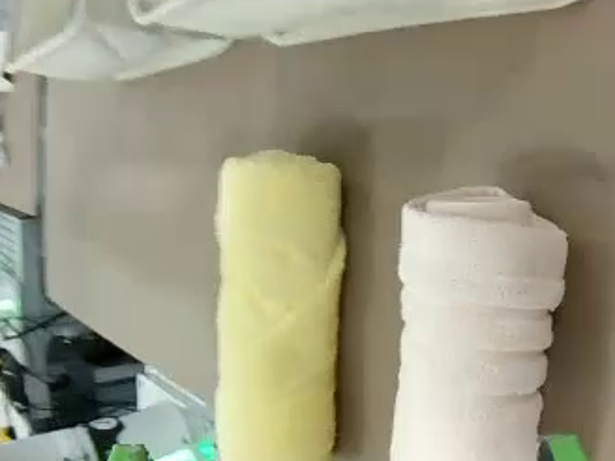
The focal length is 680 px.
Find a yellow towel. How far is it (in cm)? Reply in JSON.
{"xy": [278, 233], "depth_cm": 40.5}
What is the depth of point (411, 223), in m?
0.300
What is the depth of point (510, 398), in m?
0.292
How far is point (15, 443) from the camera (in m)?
0.814
